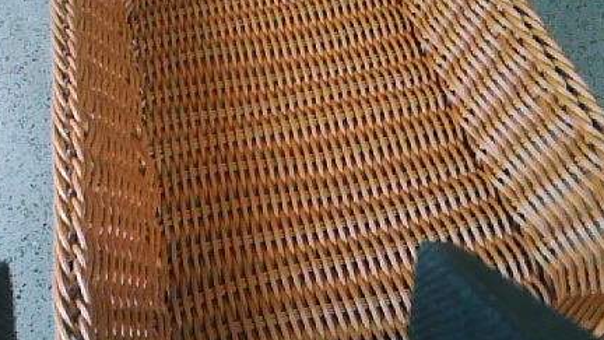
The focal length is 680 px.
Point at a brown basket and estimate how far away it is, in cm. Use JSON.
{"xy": [311, 81], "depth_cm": 39.3}
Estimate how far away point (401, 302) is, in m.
0.307
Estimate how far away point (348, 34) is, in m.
0.411
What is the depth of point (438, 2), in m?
0.390
